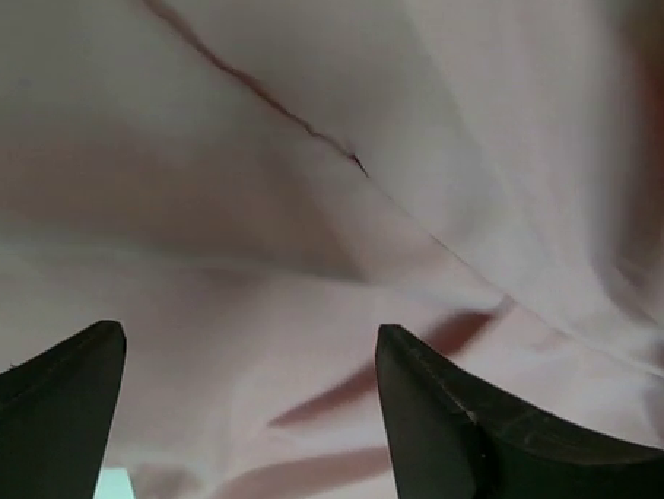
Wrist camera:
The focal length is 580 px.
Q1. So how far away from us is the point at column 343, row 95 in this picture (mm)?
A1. 126 mm from the camera.

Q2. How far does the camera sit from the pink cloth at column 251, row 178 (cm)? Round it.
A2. Roughly 14 cm.

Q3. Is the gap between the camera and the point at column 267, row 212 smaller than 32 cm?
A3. yes

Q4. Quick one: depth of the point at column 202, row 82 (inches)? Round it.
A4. I'd estimate 5 in.

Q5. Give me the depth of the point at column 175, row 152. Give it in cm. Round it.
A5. Looks like 13 cm.

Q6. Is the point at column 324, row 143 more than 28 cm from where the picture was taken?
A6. no

